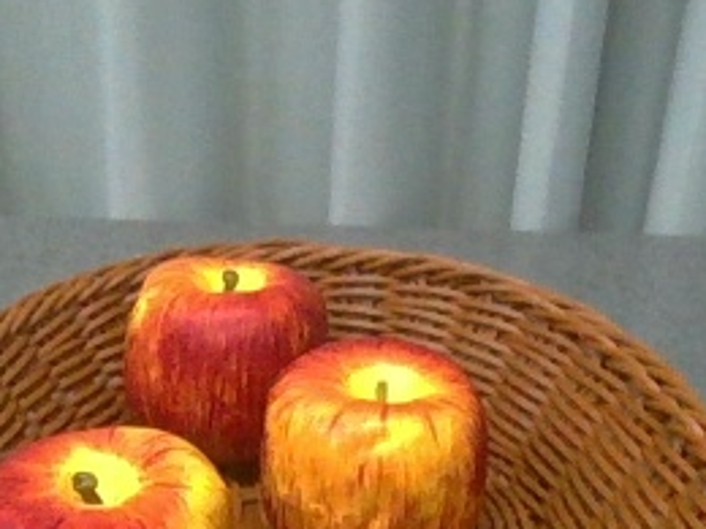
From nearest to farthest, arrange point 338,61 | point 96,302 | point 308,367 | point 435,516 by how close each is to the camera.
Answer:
point 435,516, point 308,367, point 96,302, point 338,61

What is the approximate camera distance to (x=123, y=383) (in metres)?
0.392

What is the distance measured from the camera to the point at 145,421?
35.9 cm

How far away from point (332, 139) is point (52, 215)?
0.603 feet

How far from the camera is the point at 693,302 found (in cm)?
57.7

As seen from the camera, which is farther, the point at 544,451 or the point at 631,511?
the point at 544,451

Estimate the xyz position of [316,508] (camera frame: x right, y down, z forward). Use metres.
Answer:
(-0.010, 0.069, 0.301)

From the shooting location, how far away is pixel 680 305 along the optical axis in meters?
0.572

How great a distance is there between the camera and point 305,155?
2.221 ft

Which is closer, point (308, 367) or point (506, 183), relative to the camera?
point (308, 367)

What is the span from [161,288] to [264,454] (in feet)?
0.237

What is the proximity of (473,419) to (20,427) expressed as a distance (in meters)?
0.151

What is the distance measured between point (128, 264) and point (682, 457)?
0.692 ft

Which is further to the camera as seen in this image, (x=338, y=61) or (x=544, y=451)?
(x=338, y=61)

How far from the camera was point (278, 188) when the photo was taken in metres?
0.695

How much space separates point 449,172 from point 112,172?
8.10 inches

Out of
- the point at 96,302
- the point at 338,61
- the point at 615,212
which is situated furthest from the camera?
the point at 615,212

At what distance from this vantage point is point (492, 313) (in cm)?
40.1

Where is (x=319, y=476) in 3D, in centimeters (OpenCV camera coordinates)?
(-1.0, 5.9, 30.0)

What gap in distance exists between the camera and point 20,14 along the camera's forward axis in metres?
0.649

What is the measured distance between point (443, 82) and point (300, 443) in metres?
0.403

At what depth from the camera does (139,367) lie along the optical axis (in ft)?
1.157

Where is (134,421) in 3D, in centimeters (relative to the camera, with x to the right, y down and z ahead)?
(-8.0, 5.7, 38.7)
